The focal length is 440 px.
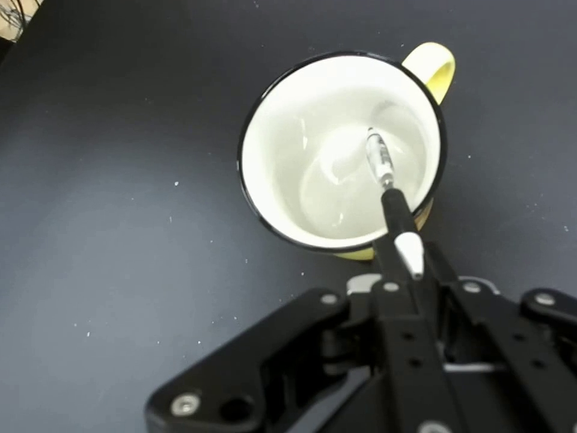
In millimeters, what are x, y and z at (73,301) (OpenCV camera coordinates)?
(-152, 61, 331)

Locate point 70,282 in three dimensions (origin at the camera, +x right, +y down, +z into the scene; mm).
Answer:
(-157, 48, 335)

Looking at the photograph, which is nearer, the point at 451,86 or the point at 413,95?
the point at 413,95

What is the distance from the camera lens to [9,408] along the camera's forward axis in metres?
0.329

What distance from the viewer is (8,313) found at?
1.135ft

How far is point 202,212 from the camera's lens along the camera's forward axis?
313 mm

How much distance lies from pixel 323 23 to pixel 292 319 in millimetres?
261

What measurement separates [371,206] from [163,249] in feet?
0.542

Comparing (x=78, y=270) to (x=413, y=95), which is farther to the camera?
(x=78, y=270)

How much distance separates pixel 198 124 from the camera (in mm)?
329

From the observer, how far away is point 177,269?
0.310 metres

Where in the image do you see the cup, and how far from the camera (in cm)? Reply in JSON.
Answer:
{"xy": [327, 193], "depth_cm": 22.5}

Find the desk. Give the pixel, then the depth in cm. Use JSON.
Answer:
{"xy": [122, 253], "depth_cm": 32.6}

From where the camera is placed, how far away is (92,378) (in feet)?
1.028

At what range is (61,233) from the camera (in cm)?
34.6

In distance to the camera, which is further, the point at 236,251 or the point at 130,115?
the point at 130,115

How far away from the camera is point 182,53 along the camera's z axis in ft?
1.136

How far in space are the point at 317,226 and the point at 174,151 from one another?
0.156 meters
